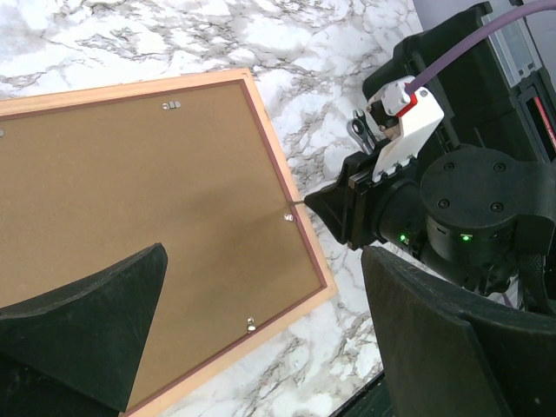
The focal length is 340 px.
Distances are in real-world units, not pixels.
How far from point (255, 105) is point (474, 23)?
31.1 cm

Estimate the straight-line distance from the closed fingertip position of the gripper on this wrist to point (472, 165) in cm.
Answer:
14.4

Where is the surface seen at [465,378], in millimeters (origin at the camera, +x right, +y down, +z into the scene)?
(38, 34, 70)

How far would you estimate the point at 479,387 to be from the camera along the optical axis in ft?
0.216

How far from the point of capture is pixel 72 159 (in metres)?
0.342

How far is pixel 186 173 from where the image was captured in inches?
15.83

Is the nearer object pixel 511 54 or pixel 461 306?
pixel 461 306

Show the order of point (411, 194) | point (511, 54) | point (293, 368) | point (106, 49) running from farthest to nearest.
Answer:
point (511, 54) → point (293, 368) → point (106, 49) → point (411, 194)

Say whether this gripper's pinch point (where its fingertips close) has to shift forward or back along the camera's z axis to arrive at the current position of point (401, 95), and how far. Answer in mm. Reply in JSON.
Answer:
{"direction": "forward", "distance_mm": 92}

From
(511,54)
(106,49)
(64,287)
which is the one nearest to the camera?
(64,287)

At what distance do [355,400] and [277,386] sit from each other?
5.40 inches

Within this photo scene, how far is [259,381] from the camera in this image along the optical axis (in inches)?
16.31

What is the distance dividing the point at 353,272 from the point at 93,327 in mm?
465

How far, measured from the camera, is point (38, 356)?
70 millimetres

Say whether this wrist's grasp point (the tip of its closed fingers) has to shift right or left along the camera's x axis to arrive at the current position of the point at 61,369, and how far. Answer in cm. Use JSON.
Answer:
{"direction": "left", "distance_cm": 4.4}

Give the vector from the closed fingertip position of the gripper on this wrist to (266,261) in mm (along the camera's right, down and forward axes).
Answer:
(-12, 44, 289)

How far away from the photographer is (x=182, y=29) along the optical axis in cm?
44.3

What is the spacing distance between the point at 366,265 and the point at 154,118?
0.335m

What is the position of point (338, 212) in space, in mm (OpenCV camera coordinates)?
(61, 0, 357)

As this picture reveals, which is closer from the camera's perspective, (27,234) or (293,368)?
(27,234)

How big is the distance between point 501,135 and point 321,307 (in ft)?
1.159

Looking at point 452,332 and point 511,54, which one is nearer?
point 452,332

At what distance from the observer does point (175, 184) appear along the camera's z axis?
1.289 ft

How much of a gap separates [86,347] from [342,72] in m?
0.597

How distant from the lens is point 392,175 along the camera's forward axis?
0.299 meters

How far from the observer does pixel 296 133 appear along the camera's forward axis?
513mm

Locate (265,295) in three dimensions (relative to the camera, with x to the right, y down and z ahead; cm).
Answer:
(-1.9, 10.5, 42.8)
